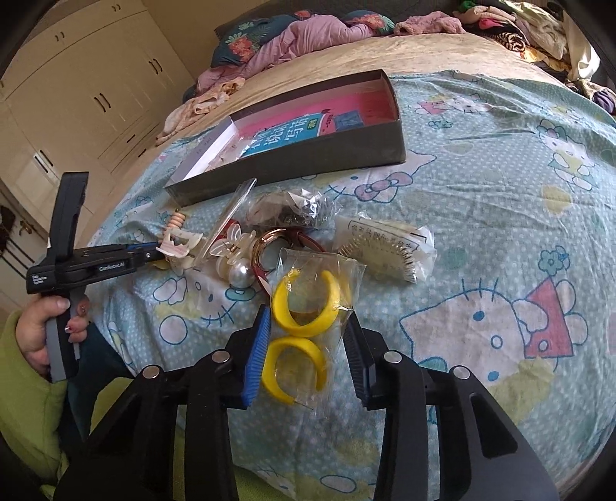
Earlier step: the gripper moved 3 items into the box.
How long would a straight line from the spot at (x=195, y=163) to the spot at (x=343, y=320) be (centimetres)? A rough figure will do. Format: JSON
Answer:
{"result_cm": 34}
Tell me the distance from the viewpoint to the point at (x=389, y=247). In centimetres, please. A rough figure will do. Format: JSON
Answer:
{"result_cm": 13}
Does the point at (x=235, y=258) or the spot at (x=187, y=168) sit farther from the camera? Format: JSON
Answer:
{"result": "spot at (x=187, y=168)"}
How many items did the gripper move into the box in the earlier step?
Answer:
3 items
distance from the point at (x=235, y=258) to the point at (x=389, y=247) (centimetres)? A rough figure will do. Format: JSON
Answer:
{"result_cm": 11}
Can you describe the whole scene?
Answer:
Black gripper jaws reach over a bed covered with a light blue cartoon-cat sheet, where small items, some in clear plastic, lie near an open box. At the left, a hand holds another black gripper device. Clothes and bedding are piled at the far side of the bed, and pale cabinets stand in the background.
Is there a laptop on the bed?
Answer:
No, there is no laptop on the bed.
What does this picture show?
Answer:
It shows a gripper's view of small accessories and an open box lying on a bed with a patterned cover.
